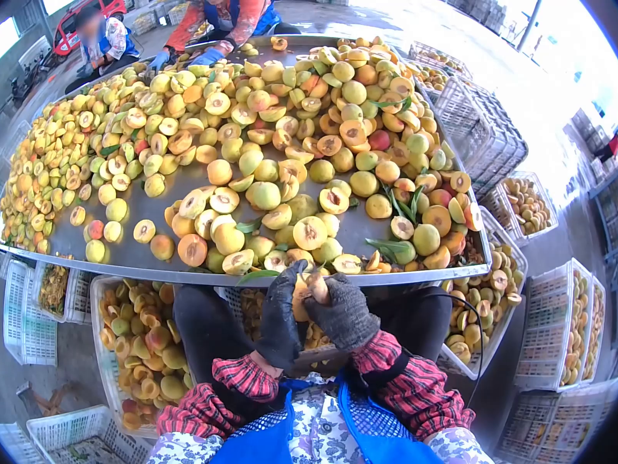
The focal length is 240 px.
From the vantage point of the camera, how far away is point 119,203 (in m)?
0.474

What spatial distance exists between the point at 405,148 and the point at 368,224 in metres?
0.240

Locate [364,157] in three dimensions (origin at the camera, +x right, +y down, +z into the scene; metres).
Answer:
(0.134, -0.178, 0.540)

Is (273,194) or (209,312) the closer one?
(209,312)

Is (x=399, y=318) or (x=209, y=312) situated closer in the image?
(x=209, y=312)

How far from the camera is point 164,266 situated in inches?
17.77

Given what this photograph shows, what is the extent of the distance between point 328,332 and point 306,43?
1.382 metres

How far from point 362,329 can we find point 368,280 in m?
0.138

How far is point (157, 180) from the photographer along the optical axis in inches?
19.83

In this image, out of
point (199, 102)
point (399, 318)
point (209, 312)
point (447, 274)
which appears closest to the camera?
point (209, 312)

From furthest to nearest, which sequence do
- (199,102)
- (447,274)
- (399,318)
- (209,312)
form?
(199,102)
(399,318)
(447,274)
(209,312)

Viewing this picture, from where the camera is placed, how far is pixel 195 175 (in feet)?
1.927

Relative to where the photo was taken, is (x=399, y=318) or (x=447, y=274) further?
(x=399, y=318)

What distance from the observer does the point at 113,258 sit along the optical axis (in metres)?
0.449

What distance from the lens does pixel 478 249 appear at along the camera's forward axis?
496 millimetres

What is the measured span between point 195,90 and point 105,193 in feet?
1.260

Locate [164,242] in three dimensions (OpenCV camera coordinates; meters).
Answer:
(-0.312, 0.025, 0.449)

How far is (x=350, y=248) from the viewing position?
0.501 metres

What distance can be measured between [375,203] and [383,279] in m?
0.175

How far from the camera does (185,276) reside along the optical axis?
0.408 m

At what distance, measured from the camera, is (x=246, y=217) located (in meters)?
0.532

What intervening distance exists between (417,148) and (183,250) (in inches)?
23.61

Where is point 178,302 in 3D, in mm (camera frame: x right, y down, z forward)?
(-239, 131, 377)
